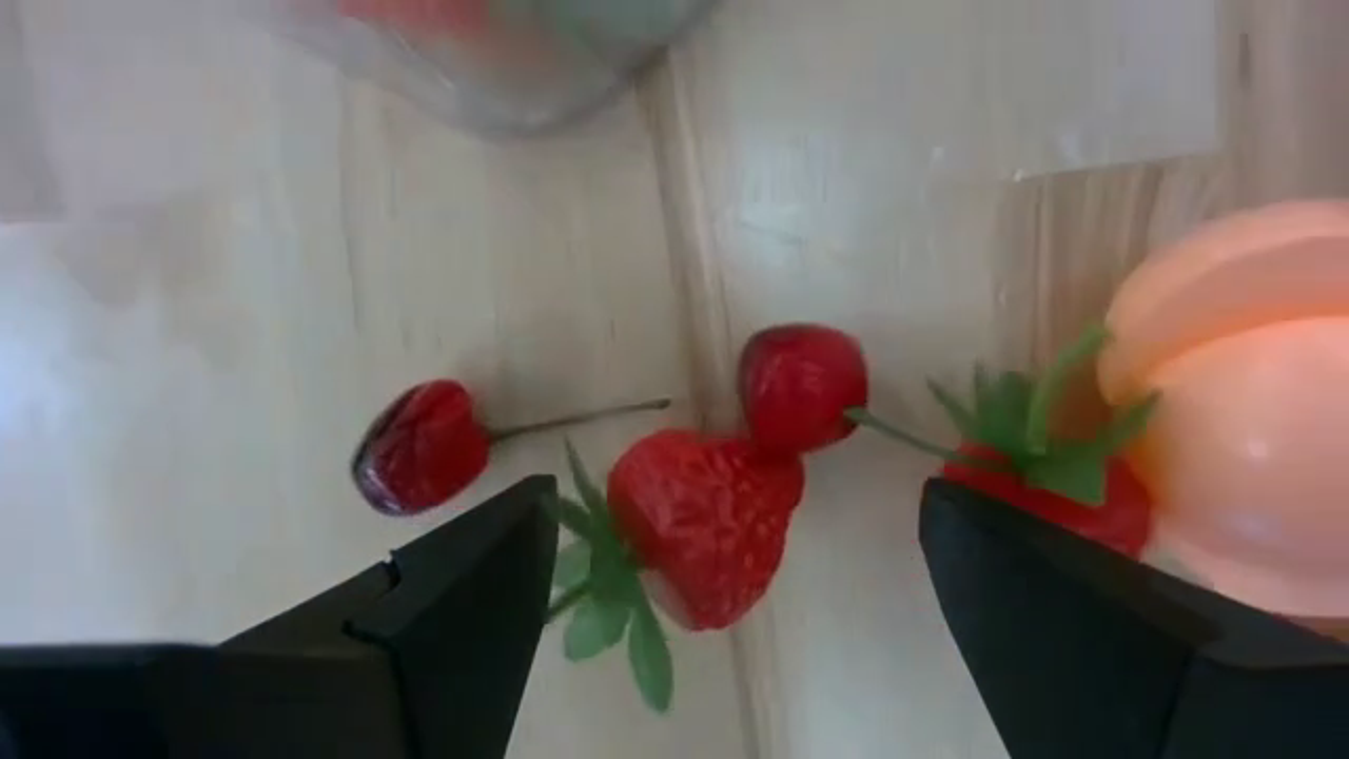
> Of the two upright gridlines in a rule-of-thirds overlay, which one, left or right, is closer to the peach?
right
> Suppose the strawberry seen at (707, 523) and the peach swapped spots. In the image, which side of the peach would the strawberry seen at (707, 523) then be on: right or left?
right
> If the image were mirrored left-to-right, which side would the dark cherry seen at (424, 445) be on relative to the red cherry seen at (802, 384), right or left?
right
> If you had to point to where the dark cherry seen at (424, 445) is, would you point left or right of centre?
left
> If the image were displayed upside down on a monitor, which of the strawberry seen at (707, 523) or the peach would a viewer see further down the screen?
the peach
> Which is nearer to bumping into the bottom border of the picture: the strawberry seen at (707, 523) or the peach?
the strawberry
